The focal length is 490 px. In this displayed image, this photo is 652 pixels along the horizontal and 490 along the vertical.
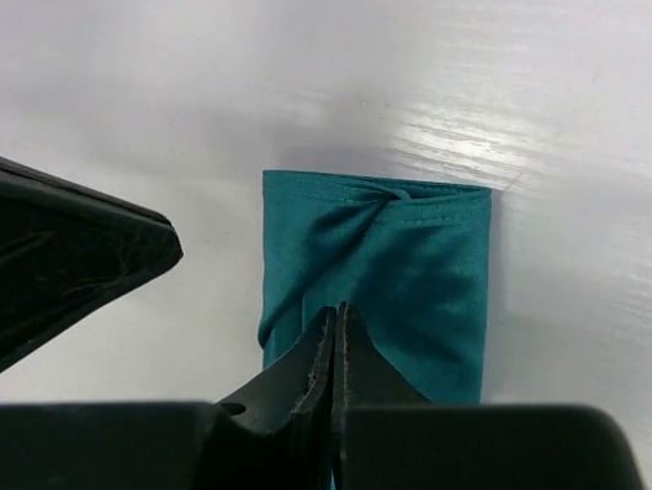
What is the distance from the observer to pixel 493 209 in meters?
0.160

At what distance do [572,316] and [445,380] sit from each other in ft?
0.153

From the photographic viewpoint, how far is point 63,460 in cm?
3.3

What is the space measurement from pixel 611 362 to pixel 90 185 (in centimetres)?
24.0

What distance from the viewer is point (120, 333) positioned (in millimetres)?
251

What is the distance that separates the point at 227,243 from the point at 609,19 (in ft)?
0.526

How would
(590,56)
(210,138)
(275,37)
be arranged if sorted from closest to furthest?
(590,56) < (275,37) < (210,138)

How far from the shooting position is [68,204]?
0.128m

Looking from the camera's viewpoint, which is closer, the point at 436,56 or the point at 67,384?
the point at 436,56

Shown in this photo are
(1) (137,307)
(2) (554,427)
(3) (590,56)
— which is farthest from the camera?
(1) (137,307)

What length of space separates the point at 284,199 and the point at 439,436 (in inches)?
5.86

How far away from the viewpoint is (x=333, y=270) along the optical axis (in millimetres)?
174

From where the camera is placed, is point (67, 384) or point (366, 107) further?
point (67, 384)

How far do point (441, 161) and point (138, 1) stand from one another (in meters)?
0.156

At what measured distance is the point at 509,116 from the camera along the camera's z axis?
0.154m

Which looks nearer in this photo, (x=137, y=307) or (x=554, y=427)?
(x=554, y=427)

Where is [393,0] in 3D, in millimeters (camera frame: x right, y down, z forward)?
(24, -85, 168)

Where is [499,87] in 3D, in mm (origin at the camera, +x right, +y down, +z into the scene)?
(56, -51, 155)

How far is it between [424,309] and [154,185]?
0.456 feet

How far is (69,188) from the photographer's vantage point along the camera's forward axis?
0.134m

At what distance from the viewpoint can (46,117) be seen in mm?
259

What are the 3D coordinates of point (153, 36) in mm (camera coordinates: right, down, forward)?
(-76, -92, 220)

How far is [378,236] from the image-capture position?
164 millimetres
